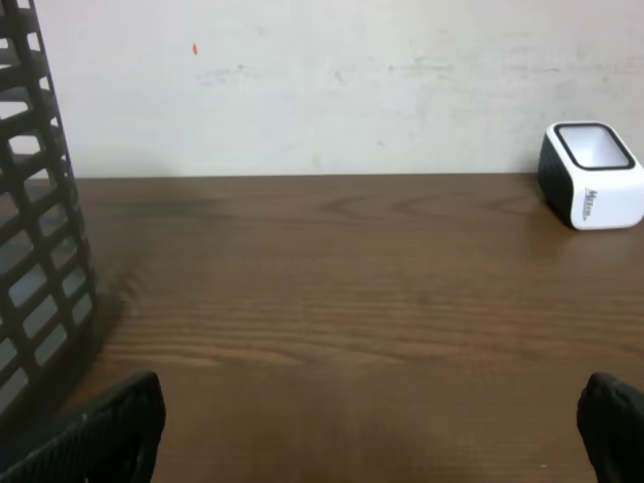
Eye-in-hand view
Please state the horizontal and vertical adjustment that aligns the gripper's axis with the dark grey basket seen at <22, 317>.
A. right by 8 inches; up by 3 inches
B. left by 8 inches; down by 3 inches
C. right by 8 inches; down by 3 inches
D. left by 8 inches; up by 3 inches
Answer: B
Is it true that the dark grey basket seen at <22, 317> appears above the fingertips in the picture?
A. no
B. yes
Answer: B
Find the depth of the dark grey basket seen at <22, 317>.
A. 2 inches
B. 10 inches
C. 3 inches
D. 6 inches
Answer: B
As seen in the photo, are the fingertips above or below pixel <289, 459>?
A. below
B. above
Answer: B
